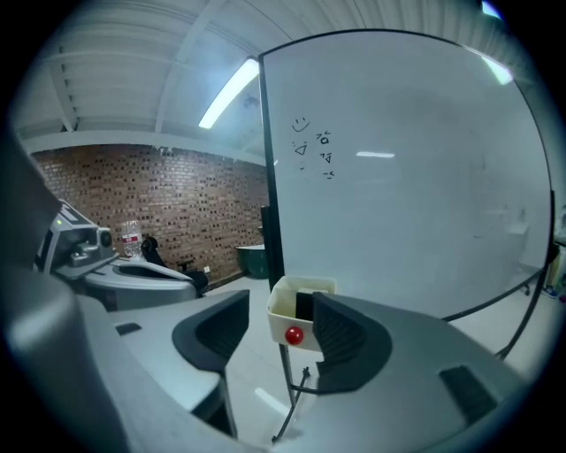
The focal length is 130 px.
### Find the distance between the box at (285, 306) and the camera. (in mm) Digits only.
244

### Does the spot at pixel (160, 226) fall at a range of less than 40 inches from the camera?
no

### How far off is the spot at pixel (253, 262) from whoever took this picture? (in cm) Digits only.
238.9

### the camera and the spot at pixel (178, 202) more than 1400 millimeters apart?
yes

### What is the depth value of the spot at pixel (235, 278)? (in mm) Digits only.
2469

